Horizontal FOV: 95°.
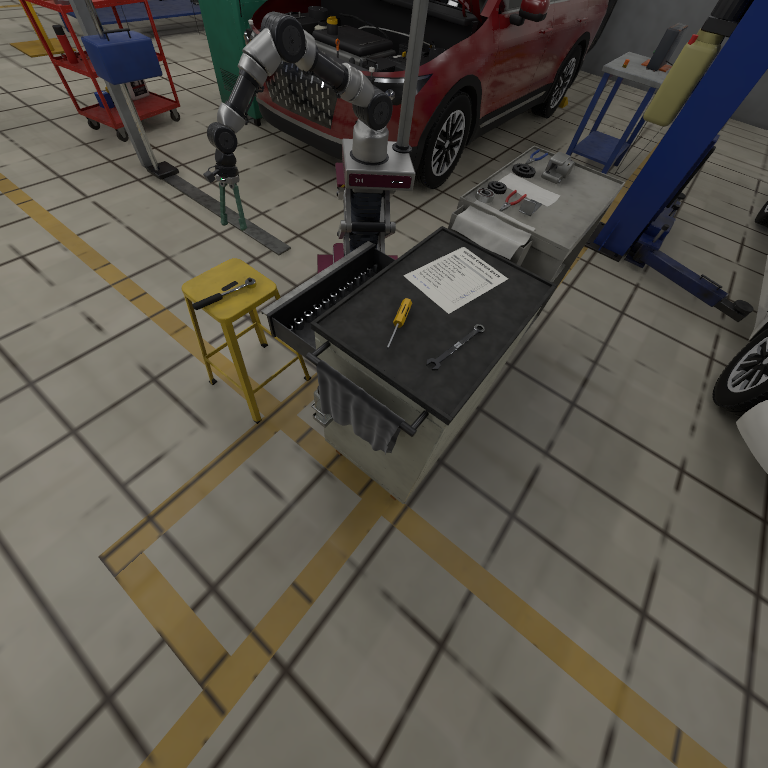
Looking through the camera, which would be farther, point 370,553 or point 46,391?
point 46,391

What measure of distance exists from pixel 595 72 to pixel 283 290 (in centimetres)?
733.8

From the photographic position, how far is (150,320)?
2050 mm

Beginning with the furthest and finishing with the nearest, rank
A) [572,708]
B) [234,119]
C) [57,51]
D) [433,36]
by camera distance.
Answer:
[57,51], [433,36], [572,708], [234,119]

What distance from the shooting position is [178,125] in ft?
11.308

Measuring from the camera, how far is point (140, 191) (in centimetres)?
276.2

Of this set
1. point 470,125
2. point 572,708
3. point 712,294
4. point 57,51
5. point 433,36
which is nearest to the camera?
point 572,708

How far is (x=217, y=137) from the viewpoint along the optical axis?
1.066 m

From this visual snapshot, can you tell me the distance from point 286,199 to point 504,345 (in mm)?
2646

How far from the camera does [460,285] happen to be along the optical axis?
3.748ft

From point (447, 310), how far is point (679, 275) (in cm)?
256.5

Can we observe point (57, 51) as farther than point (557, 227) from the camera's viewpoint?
Yes

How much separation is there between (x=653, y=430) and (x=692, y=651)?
1.032 metres

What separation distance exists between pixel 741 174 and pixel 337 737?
6.500m

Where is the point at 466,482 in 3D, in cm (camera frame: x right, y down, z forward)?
(40.0, 47.7, 168.8)

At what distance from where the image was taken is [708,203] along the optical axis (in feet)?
11.962

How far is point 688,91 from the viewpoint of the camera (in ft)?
7.050

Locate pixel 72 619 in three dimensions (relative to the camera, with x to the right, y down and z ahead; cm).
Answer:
(-112.1, 84.8, 125.5)

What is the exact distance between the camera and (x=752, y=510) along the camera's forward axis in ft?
5.756

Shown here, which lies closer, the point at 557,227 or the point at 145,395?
the point at 557,227

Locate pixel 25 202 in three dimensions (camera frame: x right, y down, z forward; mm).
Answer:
(-2616, -1325, 2544)

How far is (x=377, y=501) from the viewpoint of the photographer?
5.233ft

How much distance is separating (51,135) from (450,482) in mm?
4473
